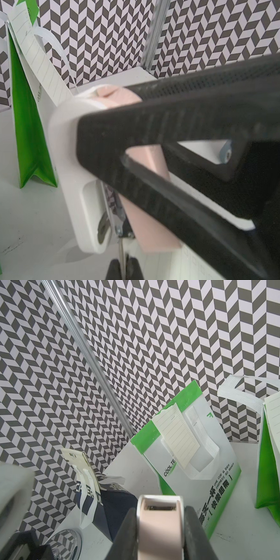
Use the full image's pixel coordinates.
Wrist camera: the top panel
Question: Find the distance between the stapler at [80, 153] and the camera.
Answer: 2.6 inches.

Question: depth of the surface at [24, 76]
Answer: 9.8 inches.

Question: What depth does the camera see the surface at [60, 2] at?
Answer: 17.7 inches.

